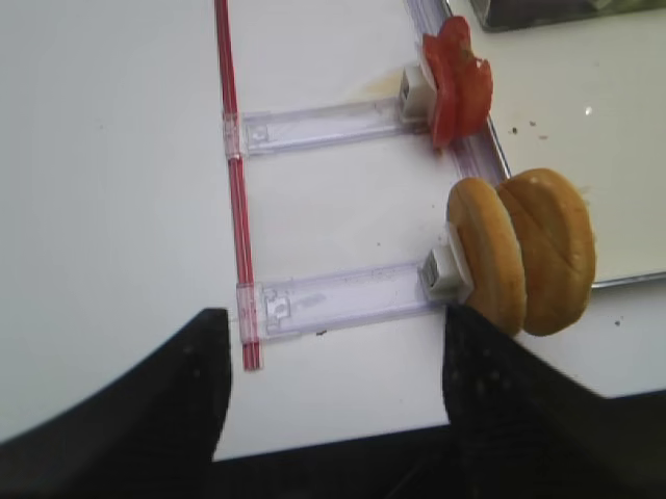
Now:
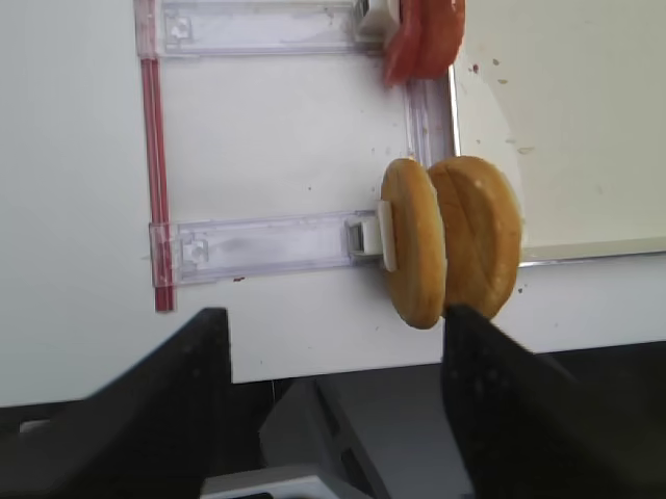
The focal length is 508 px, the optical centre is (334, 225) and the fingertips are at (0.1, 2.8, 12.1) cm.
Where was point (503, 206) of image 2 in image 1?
[563, 189]
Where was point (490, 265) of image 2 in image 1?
[565, 245]
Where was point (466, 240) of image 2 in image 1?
[536, 236]
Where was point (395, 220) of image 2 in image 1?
[464, 240]
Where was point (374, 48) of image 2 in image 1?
[419, 126]
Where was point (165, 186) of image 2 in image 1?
[250, 254]
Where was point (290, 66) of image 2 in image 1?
[350, 149]
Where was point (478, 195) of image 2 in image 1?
[536, 190]
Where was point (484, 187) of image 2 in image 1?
[540, 181]
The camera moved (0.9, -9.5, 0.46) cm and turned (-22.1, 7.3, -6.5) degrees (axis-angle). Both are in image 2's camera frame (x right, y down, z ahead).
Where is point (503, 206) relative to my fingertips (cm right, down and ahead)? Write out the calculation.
In image 1: (563, 189)
Lens distortion: small
Without the rotation = (563, 189) rotated by (22.1, -7.3, 6.5) degrees = (520, 9)
Shift in y = 9 - 206 = -197 px
Pixels from centre = 9 - 225 = -216 px
Depth = (focal length * move down - pixels from centre * move ahead) / shift = (508 * (-9.5) - (-216) * 0.46) / (-197) = (-4826 - (-99.36)) / (-197) = -4726.64 / (-197) = 24.0 cm
Right of the camera = (x - centre x) * depth / focal length = (503 - 334) * 24.0 / 508 = 8.0 cm
Down from the camera = (y - centre y) * depth / focal length = (206 - 225) * 24.0 / 508 = -0.9 cm
From the fingertips = (right, down, depth) - fingertips = (8.0, -0.9, 24.0) - (0.1, 2.8, 12.1) = (7.9, -3.7, 11.9) cm
Between the fingers? no
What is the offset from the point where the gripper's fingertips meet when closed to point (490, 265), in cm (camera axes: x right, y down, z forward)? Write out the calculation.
In image 1: (565, 245)
Lens distortion: small
Without the rotation = (565, 245) rotated by (22.1, -7.3, 6.5) degrees = (507, 69)
Shift in y = 69 - 265 = -196 px
Pixels from centre = 69 - 225 = -156 px
Depth = (focal length * move down - pixels from centre * move ahead) / shift = (508 * (-9.5) - (-156) * 0.46) / (-196) = (-4826 - (-71.76)) / (-196) = -4754.24 / (-196) = 24.3 cm
Right of the camera = (x - centre x) * depth / focal length = (490 - 334) * 24.3 / 508 = 7.5 cm
Down from the camera = (y - centre y) * depth / focal length = (265 - 225) * 24.3 / 508 = 1.9 cm
From the fingertips = (right, down, depth) - fingertips = (7.5, 1.9, 24.3) - (0.1, 2.8, 12.1) = (7.4, -0.9, 12.2) cm
Between the fingers? no
